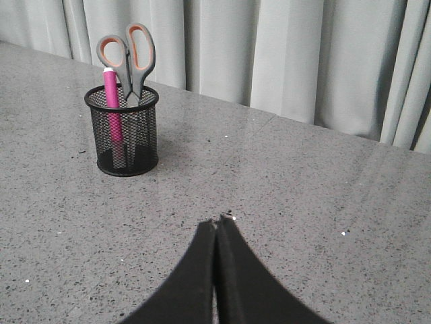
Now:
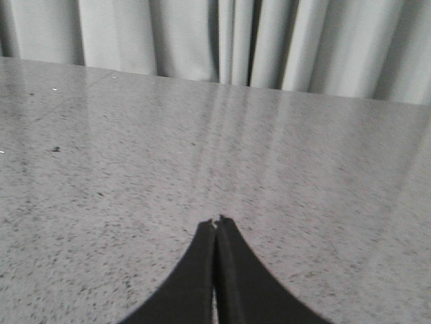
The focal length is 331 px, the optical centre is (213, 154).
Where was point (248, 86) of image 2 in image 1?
[411, 149]
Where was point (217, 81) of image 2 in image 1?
[376, 135]
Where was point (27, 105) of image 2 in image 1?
[205, 152]
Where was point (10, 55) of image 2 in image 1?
[191, 88]
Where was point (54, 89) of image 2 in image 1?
[225, 134]
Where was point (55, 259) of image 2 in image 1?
out of view
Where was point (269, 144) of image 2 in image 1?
[430, 242]
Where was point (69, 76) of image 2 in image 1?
[237, 120]
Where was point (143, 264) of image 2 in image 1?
out of view
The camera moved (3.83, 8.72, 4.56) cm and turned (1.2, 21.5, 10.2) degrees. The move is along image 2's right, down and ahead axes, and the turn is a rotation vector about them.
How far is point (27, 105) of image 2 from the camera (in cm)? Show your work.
In image 1: (205, 152)
Lens distortion: small
Without the rotation = (205, 152) rotated by (-1.2, -21.5, -10.2) degrees = (74, 172)
Disparity in y = 172 - 105 = 67 px
Pixels from centre = 172 - 154 = 18 px
Depth = (focal length * move down - pixels from centre * move ahead) / disparity = (331 * 8.72 - 18 * 4.56) / 67 = (2886.32 - 82.08) / 67 = 2804.24 / 67 = 41.9 cm
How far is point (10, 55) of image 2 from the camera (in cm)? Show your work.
In image 1: (191, 88)
Lens distortion: small
Without the rotation = (191, 88) rotated by (-1.2, -21.5, -10.2) degrees = (45, 106)
Disparity in y = 106 - 55 = 51 px
Pixels from centre = 106 - 154 = -48 px
Depth = (focal length * move down - pixels from centre * move ahead) / disparity = (331 * 8.72 - (-48) * 4.56) / 51 = (2886.32 - (-218.88)) / 51 = 3105.2 / 51 = 60.9 cm
